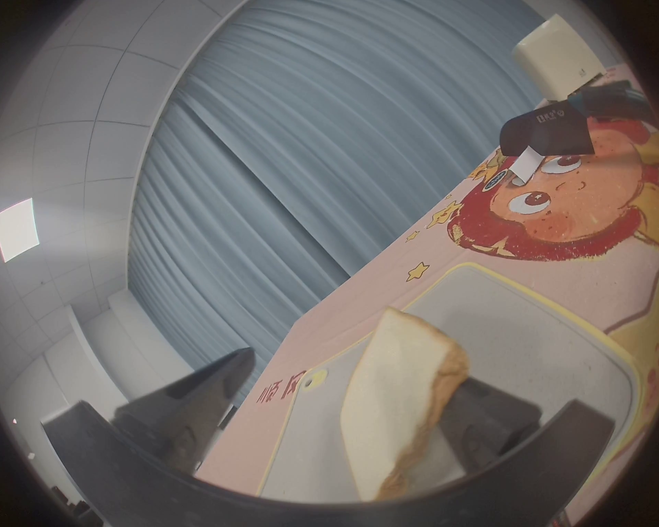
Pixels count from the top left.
Which is the more faraway one, the spot at (262, 291) or the spot at (315, 409)?

spot at (262, 291)

Along the viewing direction, how far away is the spot at (329, 244)? Measure in millimetres. Just the number.

950

Please identify which of the spot at (422, 243) and the spot at (439, 309) is nearest the camera.

spot at (439, 309)

Tell me: the spot at (322, 240) or the spot at (292, 279), which is nearer the camera?

spot at (322, 240)

Give an estimate of the distance between the spot at (422, 243) and the spot at (292, 279). Measure in millimetres. Just the number.

926

How far is it from the spot at (322, 240) over to the spot at (262, 291)? Measure in millimetres. Just the number.

624

need distance the spot at (315, 409) to the spot at (439, 309)
Measure in millimetres. Just the number.

148

